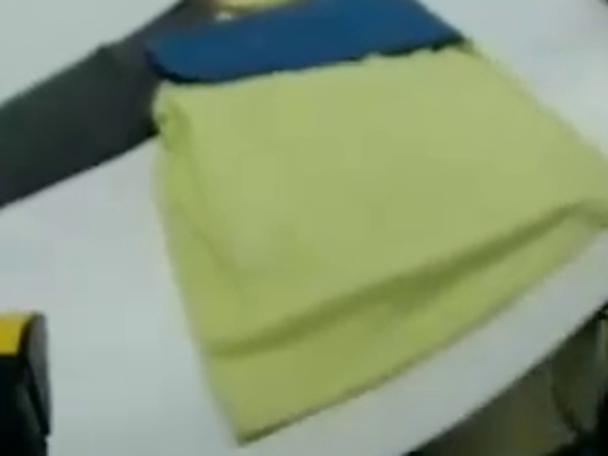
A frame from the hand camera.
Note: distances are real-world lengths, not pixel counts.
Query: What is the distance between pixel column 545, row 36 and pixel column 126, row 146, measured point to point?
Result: 491 millimeters
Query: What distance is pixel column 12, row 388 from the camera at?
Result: 76 millimeters
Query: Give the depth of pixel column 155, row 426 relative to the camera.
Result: 230 millimeters
